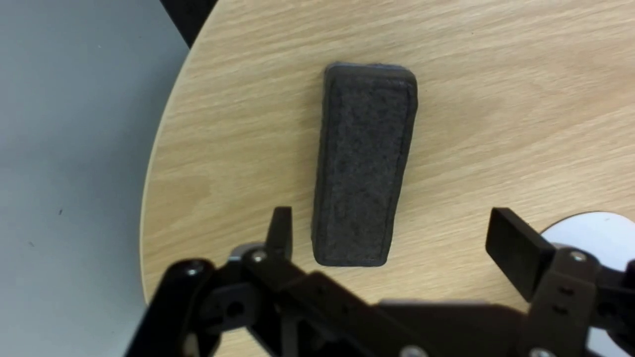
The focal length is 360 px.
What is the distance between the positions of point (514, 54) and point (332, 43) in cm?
10.5

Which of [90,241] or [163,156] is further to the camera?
[90,241]

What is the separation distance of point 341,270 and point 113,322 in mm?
218

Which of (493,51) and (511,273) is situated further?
(493,51)

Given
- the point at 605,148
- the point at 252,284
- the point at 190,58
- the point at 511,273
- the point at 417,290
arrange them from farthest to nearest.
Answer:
1. the point at 417,290
2. the point at 605,148
3. the point at 190,58
4. the point at 511,273
5. the point at 252,284

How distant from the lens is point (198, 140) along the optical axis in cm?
22.4

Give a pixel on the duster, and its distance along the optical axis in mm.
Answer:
(364, 166), 214 mm

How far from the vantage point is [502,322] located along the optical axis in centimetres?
8.9

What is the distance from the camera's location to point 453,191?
0.826 ft

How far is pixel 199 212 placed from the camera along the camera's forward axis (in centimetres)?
24.8

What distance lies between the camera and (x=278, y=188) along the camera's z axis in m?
0.24

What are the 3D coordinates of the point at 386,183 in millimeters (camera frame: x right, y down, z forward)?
(40, 2, 221)

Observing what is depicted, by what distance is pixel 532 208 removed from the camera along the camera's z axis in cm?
26.2

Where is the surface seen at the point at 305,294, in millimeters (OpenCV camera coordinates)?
(-4, 28, 90)

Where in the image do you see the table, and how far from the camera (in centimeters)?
(233, 149), 22.8 centimeters

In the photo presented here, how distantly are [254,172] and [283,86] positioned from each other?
0.196 feet

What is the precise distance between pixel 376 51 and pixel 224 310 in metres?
0.16

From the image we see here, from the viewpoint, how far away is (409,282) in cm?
29.1

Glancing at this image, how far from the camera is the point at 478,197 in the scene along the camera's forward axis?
255 millimetres
